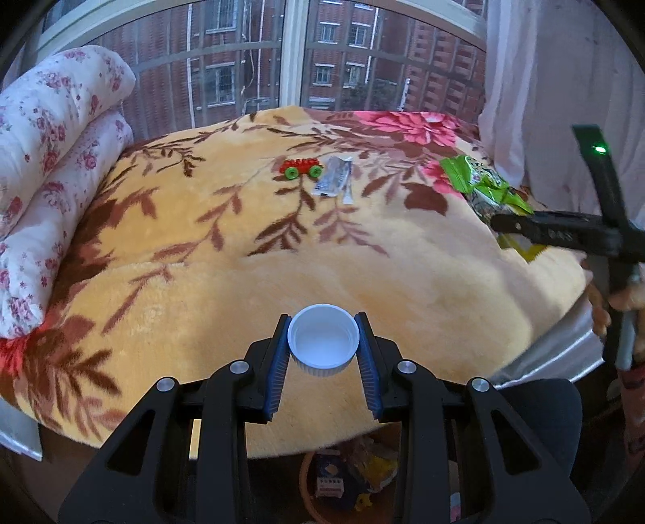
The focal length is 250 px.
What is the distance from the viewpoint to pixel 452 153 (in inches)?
22.53

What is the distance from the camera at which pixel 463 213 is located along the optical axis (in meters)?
0.385

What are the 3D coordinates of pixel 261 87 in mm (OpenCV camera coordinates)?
(-189, -522, 593)

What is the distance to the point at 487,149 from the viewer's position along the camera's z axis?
58.0 centimetres

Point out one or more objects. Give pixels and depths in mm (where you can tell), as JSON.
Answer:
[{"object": "clear plastic packet", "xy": [336, 181]}, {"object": "red toy car", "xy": [301, 167], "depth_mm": 370}, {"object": "white bottle cap", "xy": [323, 339], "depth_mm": 105}, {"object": "blanket", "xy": [403, 274], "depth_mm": 246}]

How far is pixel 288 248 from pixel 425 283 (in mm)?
155

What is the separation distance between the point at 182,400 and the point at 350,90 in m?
0.870

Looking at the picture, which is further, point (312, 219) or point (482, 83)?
point (482, 83)

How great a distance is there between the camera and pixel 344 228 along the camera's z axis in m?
0.320

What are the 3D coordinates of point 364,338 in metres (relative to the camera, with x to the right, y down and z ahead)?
(0.016, 0.032, 0.097)

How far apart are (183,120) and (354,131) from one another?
537 mm

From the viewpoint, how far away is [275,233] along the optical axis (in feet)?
0.964

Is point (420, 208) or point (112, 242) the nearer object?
point (112, 242)

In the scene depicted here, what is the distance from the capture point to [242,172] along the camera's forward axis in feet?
1.216

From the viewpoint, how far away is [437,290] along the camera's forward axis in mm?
232

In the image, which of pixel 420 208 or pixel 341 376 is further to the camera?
pixel 420 208

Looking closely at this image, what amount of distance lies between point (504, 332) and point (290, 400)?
8.79 inches

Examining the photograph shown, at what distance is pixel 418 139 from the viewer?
58.3 cm
